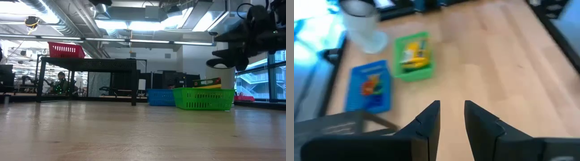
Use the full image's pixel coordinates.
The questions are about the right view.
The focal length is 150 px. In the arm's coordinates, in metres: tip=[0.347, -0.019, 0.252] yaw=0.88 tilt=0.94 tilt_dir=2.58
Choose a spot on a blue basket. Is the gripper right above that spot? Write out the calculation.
Blue basket: at (370, 100)
Spot straight below the gripper: (463, 152)
Error right in the picture ≈ -0.252 m
Error up in the picture ≈ 0.138 m
Picture right, in the arm's axes = (cos(yaw), sin(yaw)) = (cos(0.88), sin(0.88)) = (0.637, 0.771)
Picture up, in the arm's axes = (-sin(yaw), cos(yaw)) = (-0.771, 0.637)
Move = error right * picture right + error up * picture up = -0.252 * (0.637, 0.771) + 0.138 * (-0.771, 0.637) = (-0.267, -0.106) m
New position = tip + move = (0.347, -0.019) + (-0.267, -0.106) = (0.080, -0.125) m
Length of the move = sqrt((-0.267)^2 + (-0.106)^2) = 0.287 m
Lined up (within 0.02 m)? 0.287 >= 0.02, so no
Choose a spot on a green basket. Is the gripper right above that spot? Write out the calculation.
Green basket: at (413, 73)
Spot straight below the gripper: (463, 152)
Error right in the picture ≈ -0.114 m
Error up in the picture ≈ 0.188 m
Picture right, in the arm's axes = (cos(yaw), sin(yaw)) = (cos(0.88), sin(0.88)) = (0.637, 0.771)
Picture up, in the arm's axes = (-sin(yaw), cos(yaw)) = (-0.771, 0.637)
Move = error right * picture right + error up * picture up = -0.114 * (0.637, 0.771) + 0.188 * (-0.771, 0.637) = (-0.218, 0.032) m
New position = tip + move = (0.347, -0.019) + (-0.218, 0.032) = (0.129, 0.013) m
Length of the move = sqrt((-0.218)^2 + 0.032^2) = 0.220 m
Lined up (within 0.02 m)? 0.220 >= 0.02, so no
